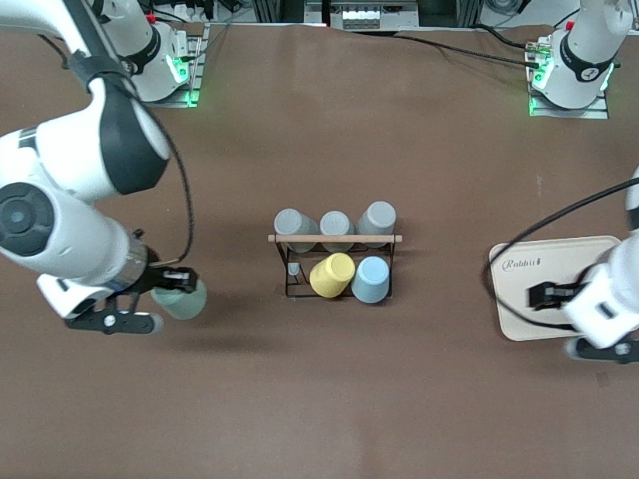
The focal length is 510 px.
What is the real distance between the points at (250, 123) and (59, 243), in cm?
83.5
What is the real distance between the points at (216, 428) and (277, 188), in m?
0.551
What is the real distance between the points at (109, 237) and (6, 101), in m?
0.997
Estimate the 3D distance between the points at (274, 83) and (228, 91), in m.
0.120
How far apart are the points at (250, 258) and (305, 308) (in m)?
0.174
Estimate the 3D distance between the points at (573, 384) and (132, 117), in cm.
93.9
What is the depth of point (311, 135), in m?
1.236
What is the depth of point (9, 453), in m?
0.999
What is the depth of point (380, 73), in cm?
129.0
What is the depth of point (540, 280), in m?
1.115
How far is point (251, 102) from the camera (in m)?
1.271
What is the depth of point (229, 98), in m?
1.279
